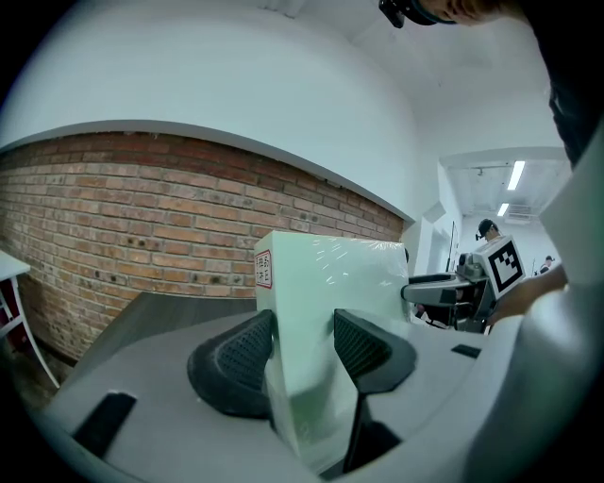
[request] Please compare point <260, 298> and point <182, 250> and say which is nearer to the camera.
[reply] Point <260, 298>
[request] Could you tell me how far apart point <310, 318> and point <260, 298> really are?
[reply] 4.8 centimeters
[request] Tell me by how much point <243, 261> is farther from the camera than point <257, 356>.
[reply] 53.2 centimeters
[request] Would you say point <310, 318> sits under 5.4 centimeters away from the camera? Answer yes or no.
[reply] No
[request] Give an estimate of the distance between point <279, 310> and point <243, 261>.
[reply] 57.5 centimeters
